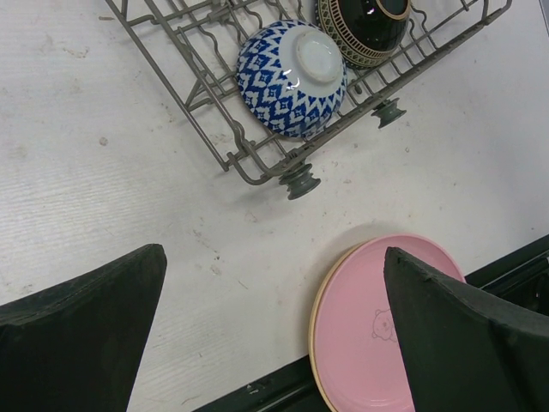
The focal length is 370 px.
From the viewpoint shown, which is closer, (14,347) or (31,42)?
(14,347)

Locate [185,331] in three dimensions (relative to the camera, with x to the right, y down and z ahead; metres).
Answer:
(-0.076, 0.108, 0.320)

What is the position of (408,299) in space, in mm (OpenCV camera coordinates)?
(43, 30, 116)

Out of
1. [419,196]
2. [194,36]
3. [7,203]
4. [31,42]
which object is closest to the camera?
[7,203]

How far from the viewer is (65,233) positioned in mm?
293

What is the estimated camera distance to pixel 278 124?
355 millimetres

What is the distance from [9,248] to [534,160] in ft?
2.223

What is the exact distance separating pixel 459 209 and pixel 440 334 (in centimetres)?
43.8

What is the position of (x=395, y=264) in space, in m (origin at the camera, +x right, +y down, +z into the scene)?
(0.043, 0.021, 0.131)

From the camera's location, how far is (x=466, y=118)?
509 mm

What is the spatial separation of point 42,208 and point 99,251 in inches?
2.10

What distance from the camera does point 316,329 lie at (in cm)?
33.6

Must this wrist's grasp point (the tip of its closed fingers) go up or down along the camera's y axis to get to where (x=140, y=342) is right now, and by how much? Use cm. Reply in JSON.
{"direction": "down", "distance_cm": 2.7}

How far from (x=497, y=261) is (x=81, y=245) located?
507 mm

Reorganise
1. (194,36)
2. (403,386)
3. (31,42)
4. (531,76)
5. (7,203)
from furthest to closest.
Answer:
(531,76) → (403,386) → (194,36) → (31,42) → (7,203)

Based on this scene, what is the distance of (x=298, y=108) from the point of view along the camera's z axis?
0.339 meters

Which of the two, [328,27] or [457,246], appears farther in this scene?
[457,246]

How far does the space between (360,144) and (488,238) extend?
23.7cm

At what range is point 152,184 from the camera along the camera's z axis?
32.5cm

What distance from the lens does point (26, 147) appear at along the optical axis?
0.949 ft

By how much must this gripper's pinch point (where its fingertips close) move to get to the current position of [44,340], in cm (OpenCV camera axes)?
(-4.7, 0.9, -7.2)

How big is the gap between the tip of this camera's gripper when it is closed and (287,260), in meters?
0.222

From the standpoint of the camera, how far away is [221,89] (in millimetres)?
351

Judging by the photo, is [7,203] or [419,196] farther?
[419,196]

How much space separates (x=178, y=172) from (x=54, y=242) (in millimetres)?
112

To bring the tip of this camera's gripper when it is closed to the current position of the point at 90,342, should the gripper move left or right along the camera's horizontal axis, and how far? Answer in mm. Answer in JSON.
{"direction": "left", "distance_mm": 47}

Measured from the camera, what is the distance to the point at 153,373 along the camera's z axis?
0.305m
